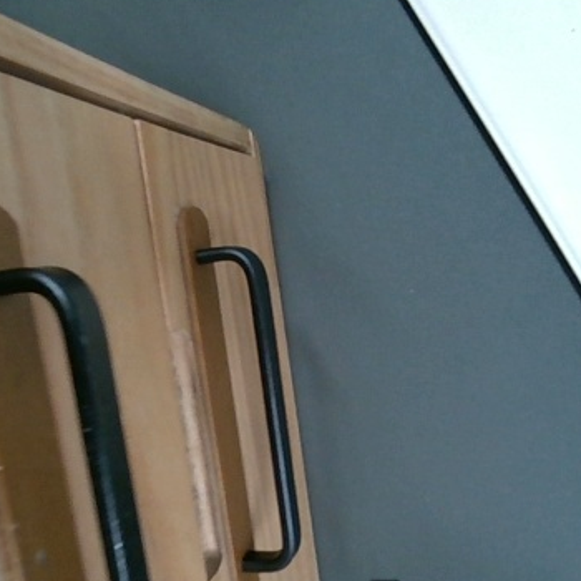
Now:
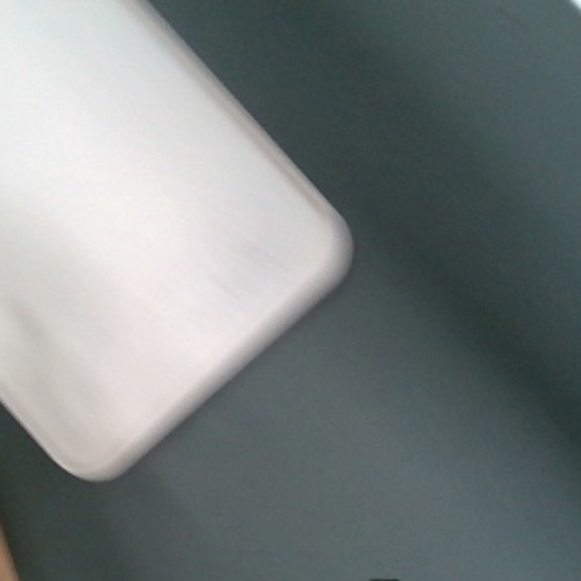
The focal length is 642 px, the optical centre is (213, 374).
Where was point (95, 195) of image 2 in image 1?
out of view
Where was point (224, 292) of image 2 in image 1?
out of view
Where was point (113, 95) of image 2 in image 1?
out of view
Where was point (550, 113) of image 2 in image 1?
out of view
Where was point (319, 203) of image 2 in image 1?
out of view
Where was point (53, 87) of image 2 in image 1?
out of view
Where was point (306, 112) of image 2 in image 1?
out of view
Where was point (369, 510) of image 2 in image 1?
out of view
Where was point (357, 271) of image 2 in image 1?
out of view
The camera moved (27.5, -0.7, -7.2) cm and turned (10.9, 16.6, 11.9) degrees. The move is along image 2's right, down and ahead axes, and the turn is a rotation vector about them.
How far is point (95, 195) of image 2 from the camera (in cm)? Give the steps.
In image 1: out of view, so can't triangulate
Estimated depth ≈ 46.4 cm
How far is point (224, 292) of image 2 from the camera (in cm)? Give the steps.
In image 1: out of view, so can't triangulate
Estimated depth ≈ 46.1 cm
